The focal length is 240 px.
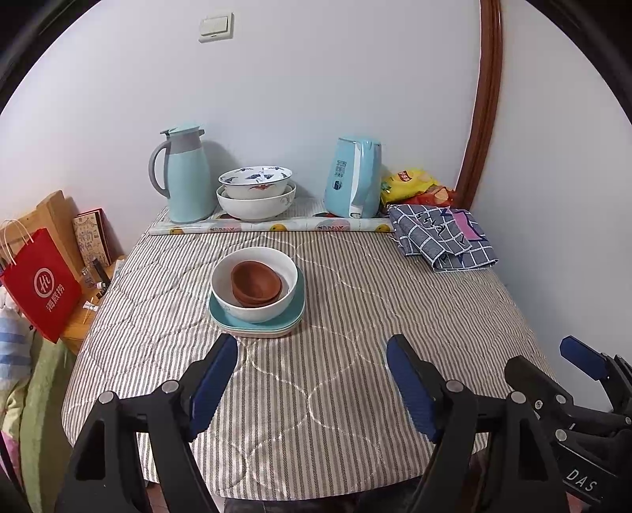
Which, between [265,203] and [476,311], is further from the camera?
[265,203]

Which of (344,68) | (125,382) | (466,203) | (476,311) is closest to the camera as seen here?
(125,382)

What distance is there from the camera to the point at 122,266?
42.0 centimetres

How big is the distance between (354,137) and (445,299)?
0.412m

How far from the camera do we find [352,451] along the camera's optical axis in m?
0.225

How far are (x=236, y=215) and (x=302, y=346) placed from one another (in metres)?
0.338

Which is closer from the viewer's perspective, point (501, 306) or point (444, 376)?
point (444, 376)

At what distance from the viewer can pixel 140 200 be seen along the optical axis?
61.0cm

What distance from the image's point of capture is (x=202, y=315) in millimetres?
357

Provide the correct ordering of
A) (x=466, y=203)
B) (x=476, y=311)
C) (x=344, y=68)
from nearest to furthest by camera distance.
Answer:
(x=476, y=311), (x=344, y=68), (x=466, y=203)

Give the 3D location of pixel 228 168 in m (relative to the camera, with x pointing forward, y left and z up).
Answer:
(0.608, 0.235, 0.299)

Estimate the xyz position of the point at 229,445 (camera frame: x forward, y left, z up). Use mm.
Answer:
(218, 96, -199)

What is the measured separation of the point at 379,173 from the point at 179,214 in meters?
0.507

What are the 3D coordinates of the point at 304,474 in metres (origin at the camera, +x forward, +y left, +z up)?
(0.201, 0.008, -0.223)

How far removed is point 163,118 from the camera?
0.472 meters

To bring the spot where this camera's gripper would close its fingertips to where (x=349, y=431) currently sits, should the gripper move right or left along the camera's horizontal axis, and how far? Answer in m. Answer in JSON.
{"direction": "right", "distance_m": 0.045}

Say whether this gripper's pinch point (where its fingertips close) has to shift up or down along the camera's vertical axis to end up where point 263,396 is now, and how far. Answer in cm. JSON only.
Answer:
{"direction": "down", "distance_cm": 11.8}

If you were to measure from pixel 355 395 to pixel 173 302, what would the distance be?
32.6 centimetres

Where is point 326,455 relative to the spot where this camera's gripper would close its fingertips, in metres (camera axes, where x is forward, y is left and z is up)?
(0.090, -0.017, -0.173)

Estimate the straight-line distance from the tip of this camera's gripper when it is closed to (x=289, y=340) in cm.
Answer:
21.5

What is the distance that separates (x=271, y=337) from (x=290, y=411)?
11.2 centimetres

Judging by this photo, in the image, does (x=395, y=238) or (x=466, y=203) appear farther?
(x=466, y=203)

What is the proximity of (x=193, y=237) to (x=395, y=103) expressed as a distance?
0.647 m

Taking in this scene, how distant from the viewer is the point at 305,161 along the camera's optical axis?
62.8 centimetres

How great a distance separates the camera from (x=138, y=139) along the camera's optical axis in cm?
48.8

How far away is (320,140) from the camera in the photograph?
59.3 centimetres

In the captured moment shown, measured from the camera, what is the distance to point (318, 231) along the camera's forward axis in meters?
0.551
